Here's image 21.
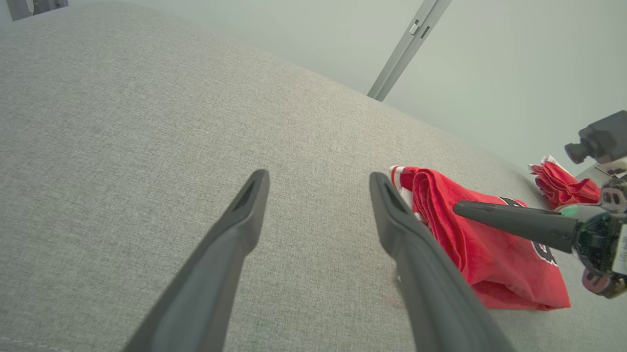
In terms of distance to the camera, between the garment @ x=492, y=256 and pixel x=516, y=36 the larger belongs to pixel x=516, y=36.
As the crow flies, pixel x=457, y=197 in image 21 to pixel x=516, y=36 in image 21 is 72.9 cm.
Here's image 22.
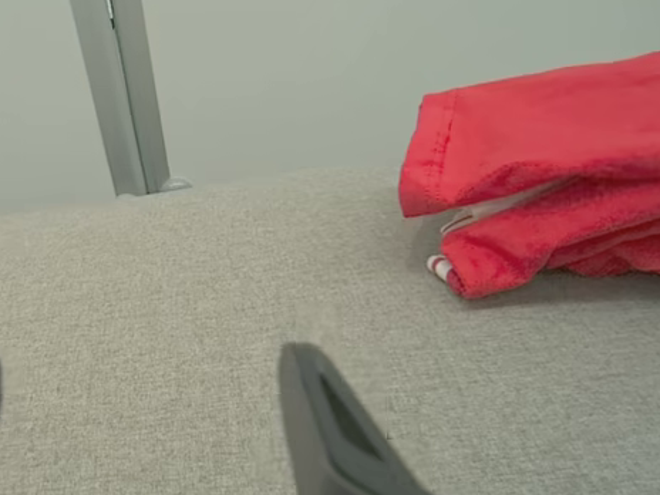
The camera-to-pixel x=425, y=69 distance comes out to 79.5 cm.
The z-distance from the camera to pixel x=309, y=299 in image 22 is 33.8 cm.
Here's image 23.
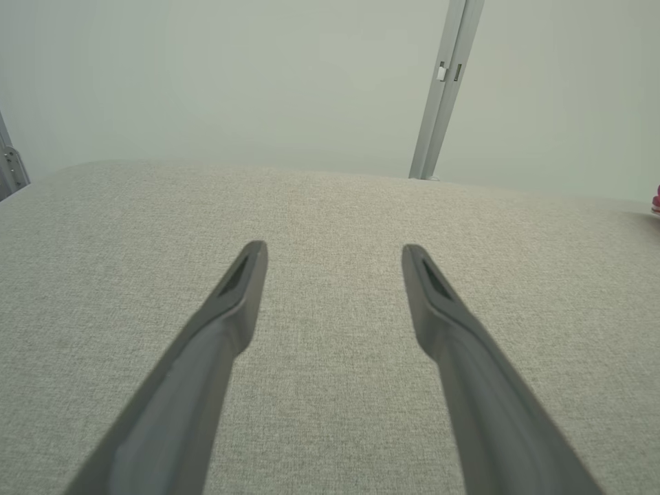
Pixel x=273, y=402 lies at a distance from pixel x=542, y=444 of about 17.0 cm.
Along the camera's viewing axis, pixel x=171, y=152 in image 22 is 78.4 cm out.
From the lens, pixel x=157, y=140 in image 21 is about 21.5 cm away.
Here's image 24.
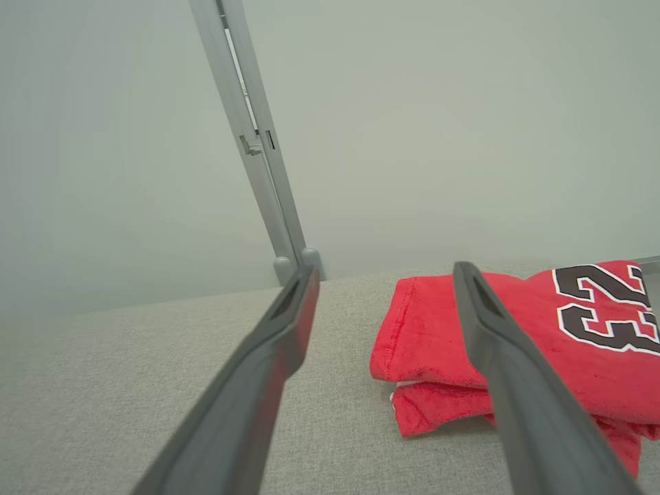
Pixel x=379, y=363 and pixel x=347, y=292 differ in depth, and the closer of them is pixel x=379, y=363.
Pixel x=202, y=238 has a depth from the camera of 73.2 cm.
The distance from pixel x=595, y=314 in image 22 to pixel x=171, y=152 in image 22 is 55.3 cm.
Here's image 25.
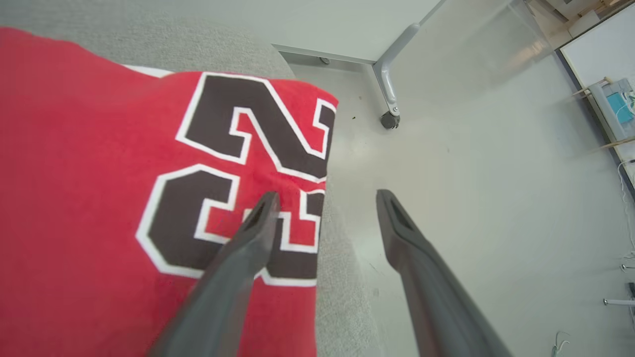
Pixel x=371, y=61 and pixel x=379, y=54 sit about 3.0 cm from each other.
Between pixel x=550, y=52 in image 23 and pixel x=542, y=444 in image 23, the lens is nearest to pixel x=542, y=444 in image 23.
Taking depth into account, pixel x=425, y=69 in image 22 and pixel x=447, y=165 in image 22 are 46.8 cm apart.
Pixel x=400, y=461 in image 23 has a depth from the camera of 18.5 cm.
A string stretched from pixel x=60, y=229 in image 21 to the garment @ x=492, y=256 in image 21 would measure 33.0 cm.
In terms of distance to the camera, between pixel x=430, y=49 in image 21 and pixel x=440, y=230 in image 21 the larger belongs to pixel x=430, y=49 in image 21.
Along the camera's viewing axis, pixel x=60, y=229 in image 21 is 15.4 cm out.
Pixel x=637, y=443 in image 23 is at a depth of 20.4 cm.
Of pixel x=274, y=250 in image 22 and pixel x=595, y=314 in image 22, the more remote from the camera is pixel x=274, y=250 in image 22.
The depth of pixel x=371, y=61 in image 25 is 73.4 cm.
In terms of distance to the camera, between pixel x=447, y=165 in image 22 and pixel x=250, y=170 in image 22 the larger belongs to pixel x=250, y=170 in image 22.
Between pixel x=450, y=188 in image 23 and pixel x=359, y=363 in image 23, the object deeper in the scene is pixel x=450, y=188 in image 23.
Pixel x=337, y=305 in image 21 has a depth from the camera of 19.9 cm.
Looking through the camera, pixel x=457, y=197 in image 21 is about 24.9 cm away.
